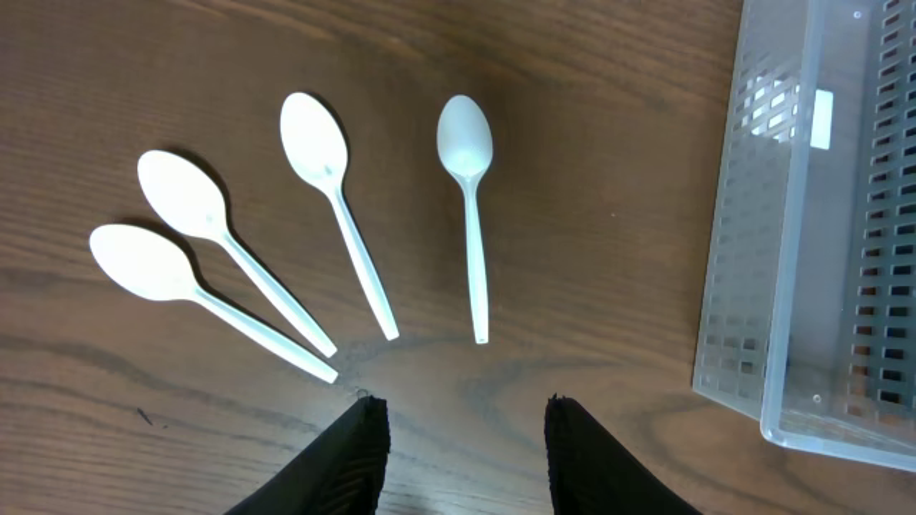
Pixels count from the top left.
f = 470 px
Input: Left of the end effector or right of it, where's the white plastic spoon at x=182, y=192? Tell me briefly.
Output: Left, no doubt.
Input: How far is the white handle at x=275, y=342 displaced sideways from the gripper fingers in m? Roughly is fine. Tell me briefly.
Output: Should be 0.12 m left.
Input: How far does the TCP still need to travel forward to reach the level of the white plastic spoon at x=182, y=192 in m? Roughly is fine. Tell me briefly.
Output: 0.21 m forward.
Input: Distance from the jaw tips to the white handle at x=275, y=342 along the approach axis in m? Roughly is fine. Tell me briefly.
Output: Roughly 0.17 m.
